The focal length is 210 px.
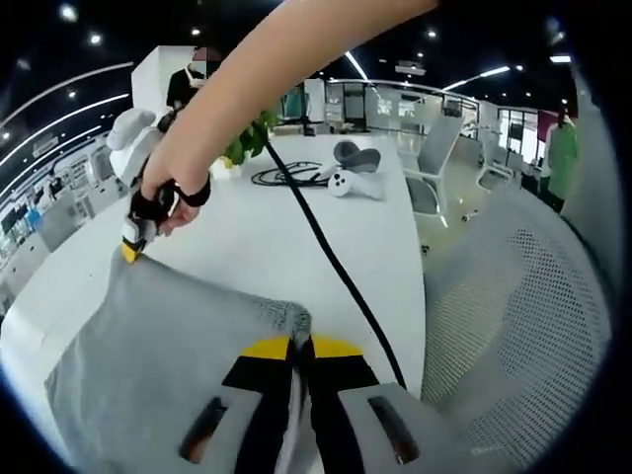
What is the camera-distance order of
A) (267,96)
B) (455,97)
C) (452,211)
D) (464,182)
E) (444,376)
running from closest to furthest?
(267,96), (444,376), (452,211), (464,182), (455,97)

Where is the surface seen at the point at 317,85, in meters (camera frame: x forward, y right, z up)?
(4.996, 0.260, 4.631)

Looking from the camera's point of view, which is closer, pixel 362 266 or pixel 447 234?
pixel 362 266

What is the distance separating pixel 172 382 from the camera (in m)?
0.130

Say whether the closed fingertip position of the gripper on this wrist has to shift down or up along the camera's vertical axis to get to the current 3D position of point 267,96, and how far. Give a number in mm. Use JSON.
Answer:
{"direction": "up", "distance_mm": 146}

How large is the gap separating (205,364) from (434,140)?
145.5 centimetres

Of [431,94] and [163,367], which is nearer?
[163,367]

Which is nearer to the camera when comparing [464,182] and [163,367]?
[163,367]

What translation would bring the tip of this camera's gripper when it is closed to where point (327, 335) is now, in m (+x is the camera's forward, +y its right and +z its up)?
(0.071, 0.021, -0.045)

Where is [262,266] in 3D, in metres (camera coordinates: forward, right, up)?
(0.287, -0.065, -0.036)

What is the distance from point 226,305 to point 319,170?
44.5 centimetres

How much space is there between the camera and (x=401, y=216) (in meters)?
0.386

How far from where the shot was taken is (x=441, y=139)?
0.921 metres

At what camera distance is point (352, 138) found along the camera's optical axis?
130.7 cm

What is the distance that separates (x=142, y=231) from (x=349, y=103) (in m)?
6.687

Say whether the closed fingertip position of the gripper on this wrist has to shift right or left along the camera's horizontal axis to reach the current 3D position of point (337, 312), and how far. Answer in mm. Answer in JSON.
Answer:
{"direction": "right", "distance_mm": 34}

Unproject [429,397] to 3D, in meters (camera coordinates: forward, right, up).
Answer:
(0.125, 0.109, -0.142)

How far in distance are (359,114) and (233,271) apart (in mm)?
6557

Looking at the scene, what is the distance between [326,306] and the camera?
22.6 centimetres

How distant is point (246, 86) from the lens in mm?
101

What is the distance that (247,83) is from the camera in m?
0.100

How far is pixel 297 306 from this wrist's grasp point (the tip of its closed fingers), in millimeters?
103

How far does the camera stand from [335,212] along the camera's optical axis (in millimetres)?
408

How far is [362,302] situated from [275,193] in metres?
0.370

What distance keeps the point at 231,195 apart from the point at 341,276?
1.300 ft

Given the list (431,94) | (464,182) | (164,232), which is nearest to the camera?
(164,232)

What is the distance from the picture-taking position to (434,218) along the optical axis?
100.9 centimetres
